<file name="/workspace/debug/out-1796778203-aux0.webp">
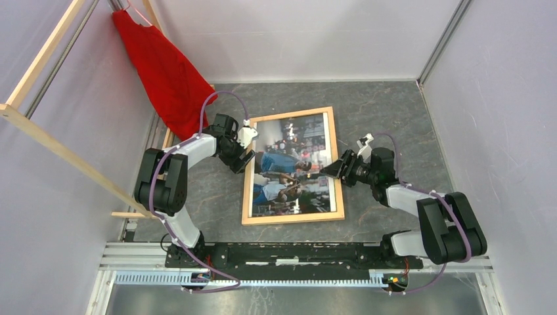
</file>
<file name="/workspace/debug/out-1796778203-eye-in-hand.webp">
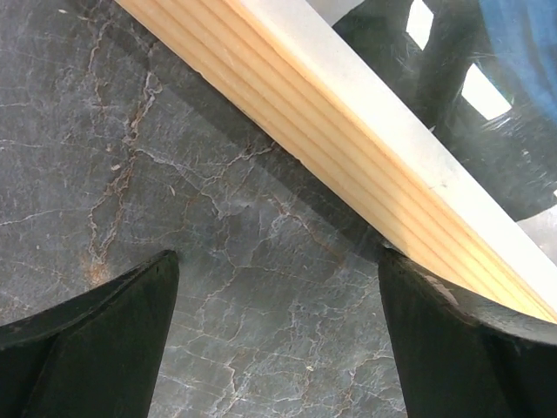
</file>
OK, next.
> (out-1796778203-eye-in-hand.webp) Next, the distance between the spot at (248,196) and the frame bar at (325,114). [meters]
0.045 metres.
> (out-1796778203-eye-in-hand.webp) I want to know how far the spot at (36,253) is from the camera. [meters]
0.154 metres.
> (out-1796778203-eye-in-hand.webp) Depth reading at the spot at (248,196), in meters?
0.141 metres.
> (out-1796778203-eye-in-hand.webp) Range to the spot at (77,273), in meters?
0.158 metres.
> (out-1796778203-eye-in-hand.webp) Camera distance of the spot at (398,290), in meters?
0.121 metres.
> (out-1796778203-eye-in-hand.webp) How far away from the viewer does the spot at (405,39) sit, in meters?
0.116 metres.
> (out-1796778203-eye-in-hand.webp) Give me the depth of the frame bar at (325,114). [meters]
0.113 metres.
